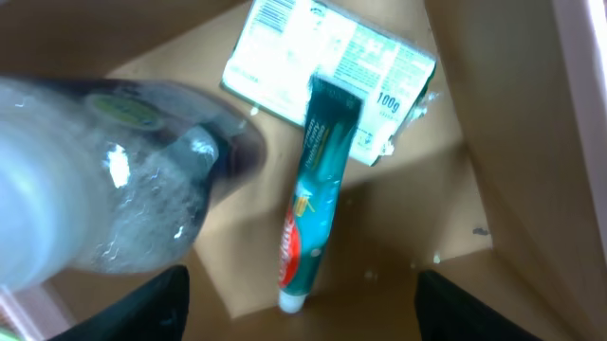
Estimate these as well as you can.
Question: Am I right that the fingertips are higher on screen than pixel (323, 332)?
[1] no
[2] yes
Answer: [2] yes

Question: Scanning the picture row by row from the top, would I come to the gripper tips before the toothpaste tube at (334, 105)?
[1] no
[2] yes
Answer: [1] no

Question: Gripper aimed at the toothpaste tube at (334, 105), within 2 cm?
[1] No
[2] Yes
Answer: [1] No

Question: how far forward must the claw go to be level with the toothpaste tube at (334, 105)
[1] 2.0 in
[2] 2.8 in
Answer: [1] 2.0 in

